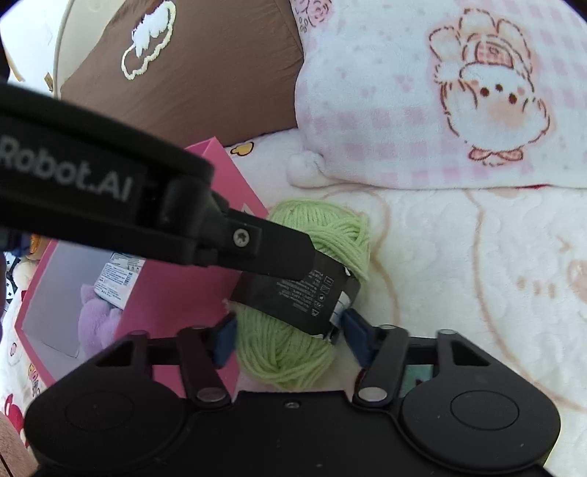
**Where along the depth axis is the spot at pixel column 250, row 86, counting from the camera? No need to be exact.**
27 centimetres

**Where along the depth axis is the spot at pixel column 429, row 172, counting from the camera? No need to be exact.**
19 centimetres

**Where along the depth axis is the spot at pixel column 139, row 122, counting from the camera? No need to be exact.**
32 centimetres

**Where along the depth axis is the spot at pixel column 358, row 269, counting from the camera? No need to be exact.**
13 centimetres

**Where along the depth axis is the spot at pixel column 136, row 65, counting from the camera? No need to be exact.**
26 centimetres

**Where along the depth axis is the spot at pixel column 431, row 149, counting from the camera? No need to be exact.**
18 centimetres

